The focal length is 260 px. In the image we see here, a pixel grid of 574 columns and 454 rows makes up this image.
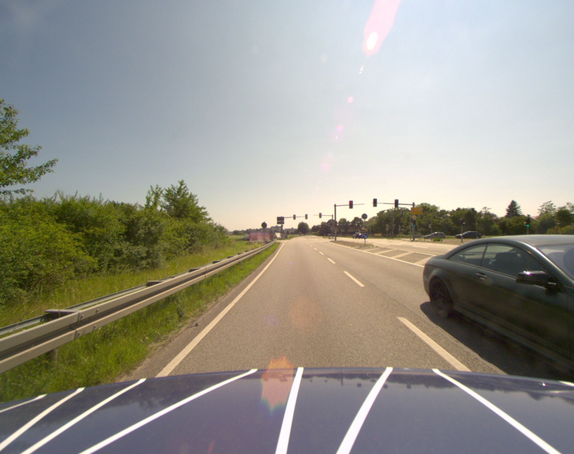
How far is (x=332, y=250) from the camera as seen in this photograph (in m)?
23.5

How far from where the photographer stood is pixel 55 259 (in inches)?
294

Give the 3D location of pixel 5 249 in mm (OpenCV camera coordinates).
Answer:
(-6046, 501, 6037)

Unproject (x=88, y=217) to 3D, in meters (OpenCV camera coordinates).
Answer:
(-7.19, -0.32, 10.06)

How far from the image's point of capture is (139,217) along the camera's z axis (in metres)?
12.9

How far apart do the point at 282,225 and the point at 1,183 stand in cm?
6611

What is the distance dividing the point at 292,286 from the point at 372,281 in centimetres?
267

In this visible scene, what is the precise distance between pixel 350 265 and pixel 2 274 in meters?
11.5

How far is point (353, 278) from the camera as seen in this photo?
9.26 m

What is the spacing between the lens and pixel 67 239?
909cm

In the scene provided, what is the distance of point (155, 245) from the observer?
12459mm

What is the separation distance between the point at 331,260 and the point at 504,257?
453 inches

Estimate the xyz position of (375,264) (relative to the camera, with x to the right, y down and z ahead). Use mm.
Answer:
(4467, 1879, 12802)

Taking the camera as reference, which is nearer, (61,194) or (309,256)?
(61,194)

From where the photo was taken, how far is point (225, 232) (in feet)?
88.1

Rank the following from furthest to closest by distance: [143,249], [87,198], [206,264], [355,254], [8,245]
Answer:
[355,254] > [206,264] > [143,249] > [87,198] > [8,245]

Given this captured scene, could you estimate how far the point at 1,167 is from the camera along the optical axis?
7.31 meters

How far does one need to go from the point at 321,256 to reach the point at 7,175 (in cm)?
1489

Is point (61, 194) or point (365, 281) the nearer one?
point (365, 281)

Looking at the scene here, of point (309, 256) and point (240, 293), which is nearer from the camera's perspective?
point (240, 293)

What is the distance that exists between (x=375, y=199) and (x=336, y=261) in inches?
1242

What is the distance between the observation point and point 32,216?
9395mm

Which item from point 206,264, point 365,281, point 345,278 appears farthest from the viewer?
point 206,264
